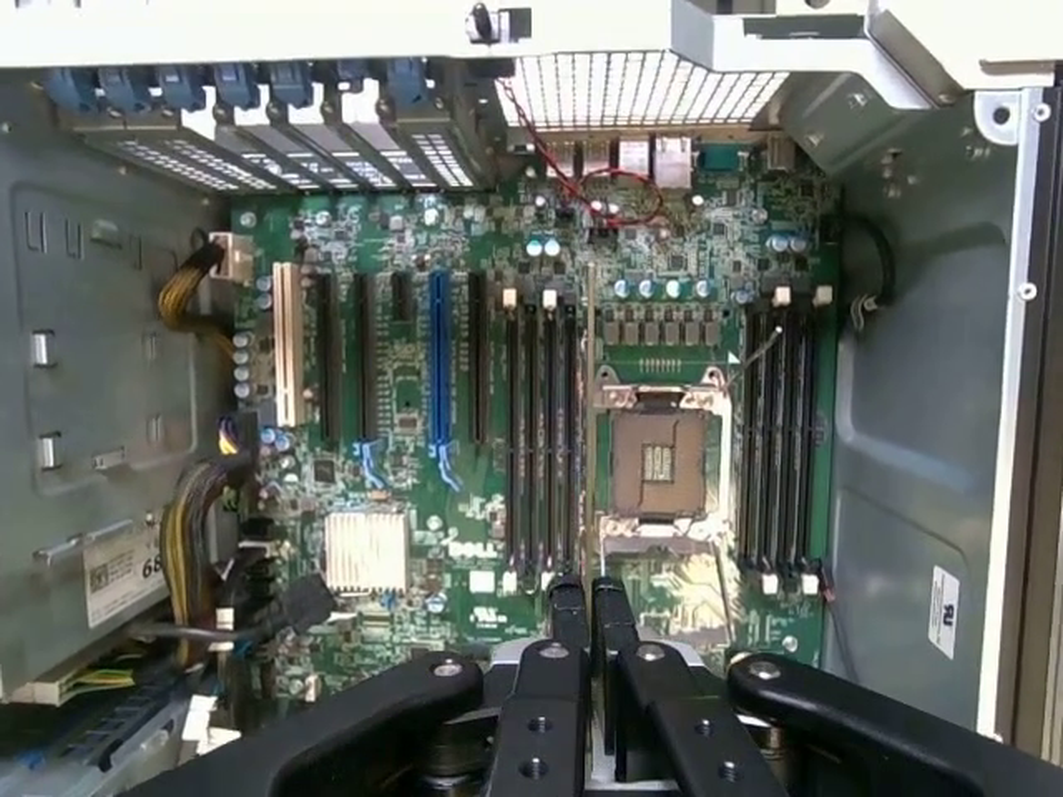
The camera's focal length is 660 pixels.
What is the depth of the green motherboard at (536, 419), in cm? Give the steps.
True span ≈ 30.6 cm
Endpoints: (261, 439), (833, 399)
Span in pixels = √((833 − 261)² + (439 − 399)²) = 573 px
Depth = focal length × true span ÷ span in pixels = 660 × 30.6 ÷ 573 = 35.2 cm
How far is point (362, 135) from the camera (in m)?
0.26
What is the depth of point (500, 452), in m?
0.35
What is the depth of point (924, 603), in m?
0.25
